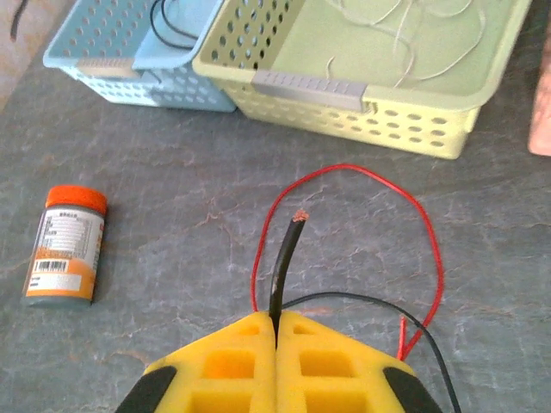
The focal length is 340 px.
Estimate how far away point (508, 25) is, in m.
0.178
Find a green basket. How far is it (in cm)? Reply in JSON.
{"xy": [267, 51], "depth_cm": 32.8}
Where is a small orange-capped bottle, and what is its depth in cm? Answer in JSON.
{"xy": [60, 280], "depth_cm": 28.1}
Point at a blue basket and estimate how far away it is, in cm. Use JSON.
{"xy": [106, 45], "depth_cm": 40.0}
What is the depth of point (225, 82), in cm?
26.7
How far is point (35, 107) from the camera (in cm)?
48.3
